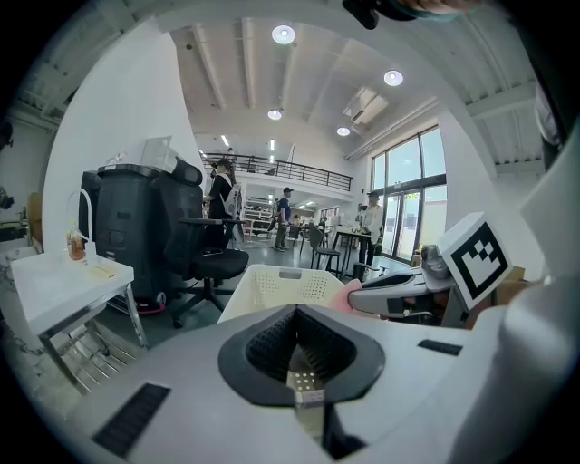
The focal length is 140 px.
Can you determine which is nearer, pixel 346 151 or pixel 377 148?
pixel 377 148

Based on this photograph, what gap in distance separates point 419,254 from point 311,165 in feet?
18.027

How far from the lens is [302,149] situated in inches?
226.78

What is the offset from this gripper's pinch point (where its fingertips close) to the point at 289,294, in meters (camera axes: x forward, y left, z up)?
(0.313, 0.018, -0.140)

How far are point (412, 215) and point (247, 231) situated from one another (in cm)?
627.1

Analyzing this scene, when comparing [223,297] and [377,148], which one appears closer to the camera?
[223,297]

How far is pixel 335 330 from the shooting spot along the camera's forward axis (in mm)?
65

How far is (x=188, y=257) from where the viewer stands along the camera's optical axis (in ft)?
2.176

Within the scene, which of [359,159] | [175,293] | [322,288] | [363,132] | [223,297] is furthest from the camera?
[359,159]

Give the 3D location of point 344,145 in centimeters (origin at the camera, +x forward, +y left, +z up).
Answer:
(578.1, -256.7, 443.8)

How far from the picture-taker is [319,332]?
75 millimetres

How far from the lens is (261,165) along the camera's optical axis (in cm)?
585.8

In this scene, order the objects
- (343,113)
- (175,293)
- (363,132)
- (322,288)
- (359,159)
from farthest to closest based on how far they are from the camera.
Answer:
(359,159)
(363,132)
(343,113)
(175,293)
(322,288)

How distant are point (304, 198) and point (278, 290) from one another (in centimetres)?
655.3

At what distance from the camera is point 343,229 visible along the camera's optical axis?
6.970ft

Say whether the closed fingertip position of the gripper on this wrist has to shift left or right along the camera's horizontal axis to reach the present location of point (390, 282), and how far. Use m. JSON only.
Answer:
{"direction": "right", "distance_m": 0.133}

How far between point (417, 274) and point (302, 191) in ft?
20.295

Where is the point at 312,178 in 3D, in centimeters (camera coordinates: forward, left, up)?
(604.9, -91.2, 263.0)

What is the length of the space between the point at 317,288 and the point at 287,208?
9.931 feet

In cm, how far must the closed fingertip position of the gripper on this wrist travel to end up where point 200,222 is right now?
70.7

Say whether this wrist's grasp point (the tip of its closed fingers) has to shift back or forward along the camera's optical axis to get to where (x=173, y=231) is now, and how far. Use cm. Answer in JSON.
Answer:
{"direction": "forward", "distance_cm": 60.2}

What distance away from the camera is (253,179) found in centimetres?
562.8

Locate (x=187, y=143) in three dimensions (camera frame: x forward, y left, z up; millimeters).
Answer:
(2291, 2383, 2083)

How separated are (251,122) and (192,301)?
23.539 ft

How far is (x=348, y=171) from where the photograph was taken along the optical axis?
614.2 centimetres

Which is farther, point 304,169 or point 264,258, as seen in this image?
point 304,169

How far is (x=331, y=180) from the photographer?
6.151 m
